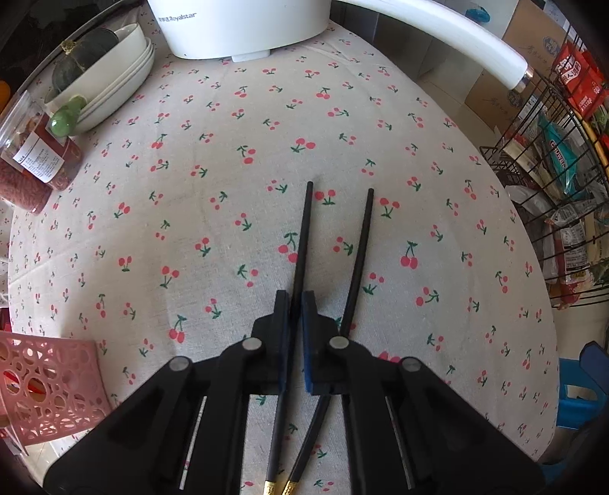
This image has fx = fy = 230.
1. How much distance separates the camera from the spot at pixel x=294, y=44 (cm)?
20.6
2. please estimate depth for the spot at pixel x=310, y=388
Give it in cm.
6.7
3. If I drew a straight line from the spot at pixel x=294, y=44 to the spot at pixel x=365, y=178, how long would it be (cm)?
20.3
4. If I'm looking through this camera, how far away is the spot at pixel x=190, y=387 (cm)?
6.0
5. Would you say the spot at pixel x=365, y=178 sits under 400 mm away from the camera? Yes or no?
Yes.
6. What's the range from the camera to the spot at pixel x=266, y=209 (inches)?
5.7
